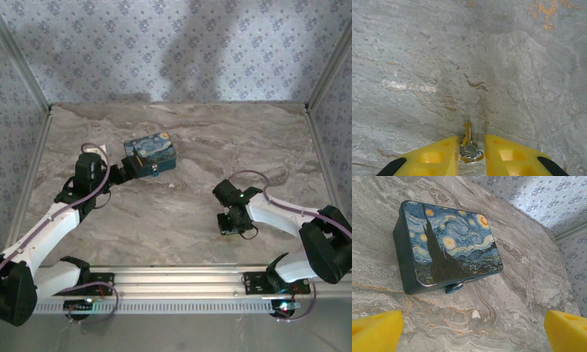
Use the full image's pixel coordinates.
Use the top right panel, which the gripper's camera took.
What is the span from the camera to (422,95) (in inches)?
3.32

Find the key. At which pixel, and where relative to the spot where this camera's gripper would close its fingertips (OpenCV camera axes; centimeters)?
(467,131), offset (-0.3, -0.8, -0.3)

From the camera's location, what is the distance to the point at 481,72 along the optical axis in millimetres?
77

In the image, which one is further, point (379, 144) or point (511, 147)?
point (379, 144)

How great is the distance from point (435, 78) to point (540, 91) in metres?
0.058

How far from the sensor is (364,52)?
76 millimetres

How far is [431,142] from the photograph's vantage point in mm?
99

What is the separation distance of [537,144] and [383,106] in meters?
0.103

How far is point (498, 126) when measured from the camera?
9.0cm

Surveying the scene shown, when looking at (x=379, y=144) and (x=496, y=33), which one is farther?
(x=379, y=144)

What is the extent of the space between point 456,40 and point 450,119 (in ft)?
0.155

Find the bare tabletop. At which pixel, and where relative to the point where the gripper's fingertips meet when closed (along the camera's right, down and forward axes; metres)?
(517,73), offset (0.024, -0.043, -0.018)

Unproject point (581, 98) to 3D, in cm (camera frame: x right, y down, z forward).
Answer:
(6.1, 0.6, 7.8)

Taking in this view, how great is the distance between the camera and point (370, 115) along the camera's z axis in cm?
9.3

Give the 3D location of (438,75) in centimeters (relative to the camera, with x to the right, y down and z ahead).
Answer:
(-1.8, -0.7, 7.9)

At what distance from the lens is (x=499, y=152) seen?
7.0cm

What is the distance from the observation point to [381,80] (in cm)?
8.2

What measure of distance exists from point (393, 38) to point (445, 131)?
0.062 metres

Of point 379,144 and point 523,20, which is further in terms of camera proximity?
point 379,144
